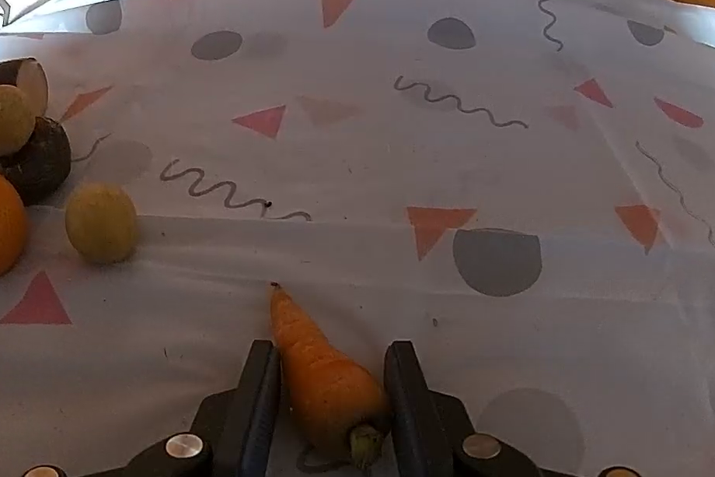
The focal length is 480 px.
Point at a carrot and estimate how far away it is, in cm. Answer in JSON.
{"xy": [339, 406], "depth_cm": 9.9}
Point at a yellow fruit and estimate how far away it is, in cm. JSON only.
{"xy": [101, 220], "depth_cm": 14.0}
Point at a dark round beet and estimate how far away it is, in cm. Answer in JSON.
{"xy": [36, 167], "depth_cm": 16.1}
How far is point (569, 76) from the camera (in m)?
0.247
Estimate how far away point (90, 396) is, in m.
0.114
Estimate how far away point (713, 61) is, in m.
0.243
